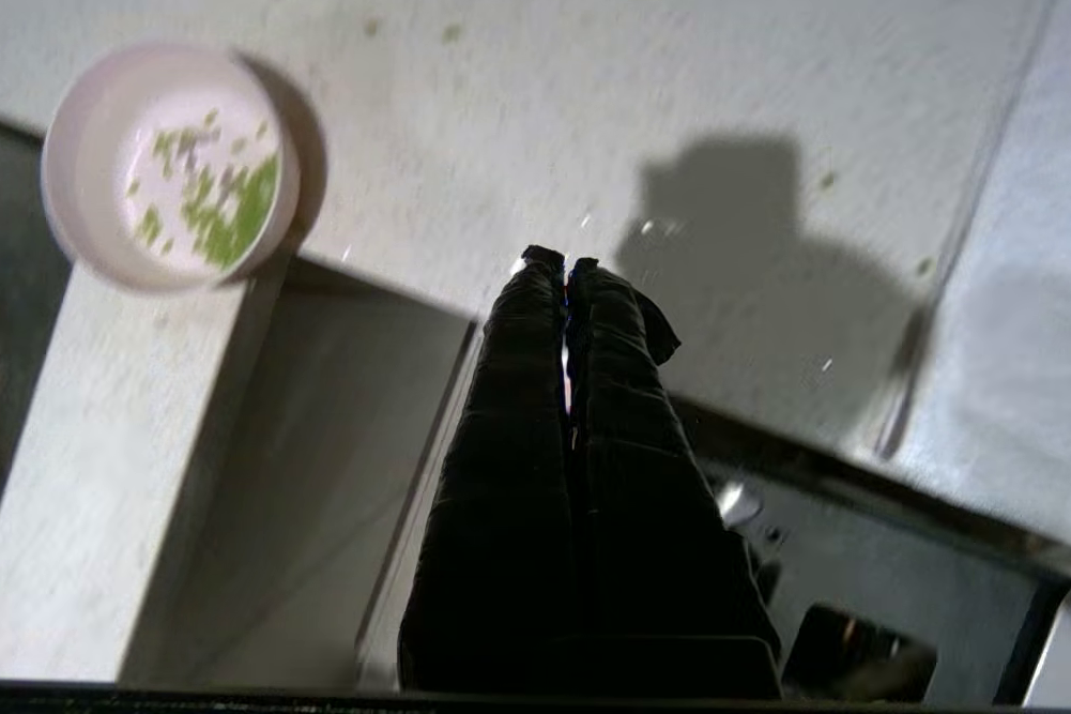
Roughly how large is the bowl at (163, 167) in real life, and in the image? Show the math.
Real size ≈ 12.6 cm
Endpoints: (41, 167), (297, 167)
Size in the image = 297 - 41 = 256 px
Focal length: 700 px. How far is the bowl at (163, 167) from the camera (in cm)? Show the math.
Depth = focal length · real size / size in the image = 700 · 12.6 / 256 = 34.5 cm
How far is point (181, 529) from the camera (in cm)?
37.8
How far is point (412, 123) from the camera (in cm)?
34.0
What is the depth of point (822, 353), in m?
0.308
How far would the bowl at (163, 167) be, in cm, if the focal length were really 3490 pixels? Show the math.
Depth = focal length · real size / size in the image = 3490 · 12.6 / 256 = 171.8 cm
